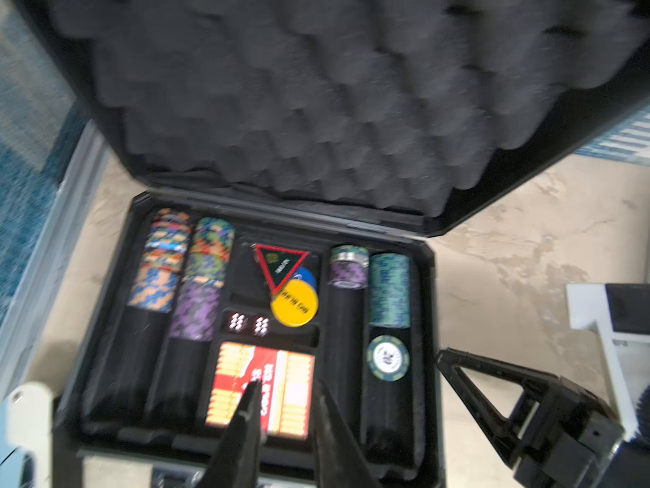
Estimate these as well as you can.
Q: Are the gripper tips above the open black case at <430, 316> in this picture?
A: no
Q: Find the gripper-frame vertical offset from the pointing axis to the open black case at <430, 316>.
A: down by 9.9 centimetres
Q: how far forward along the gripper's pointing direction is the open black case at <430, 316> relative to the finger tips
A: 14.6 centimetres
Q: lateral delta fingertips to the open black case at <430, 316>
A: right by 13.9 centimetres
